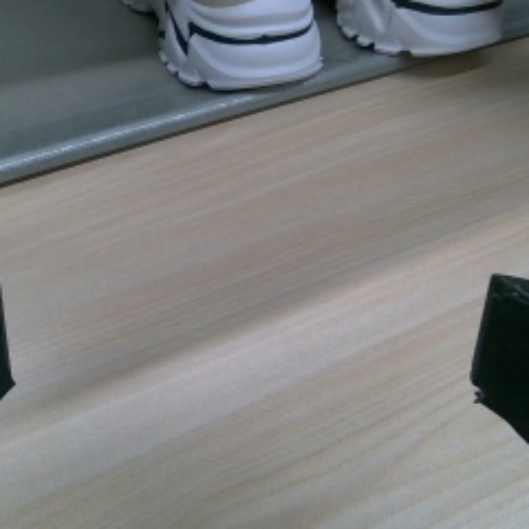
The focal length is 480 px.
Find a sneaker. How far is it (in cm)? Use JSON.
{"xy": [236, 45], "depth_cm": 22.6}
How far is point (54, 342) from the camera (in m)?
0.168
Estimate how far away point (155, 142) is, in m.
0.232
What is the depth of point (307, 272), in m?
0.191
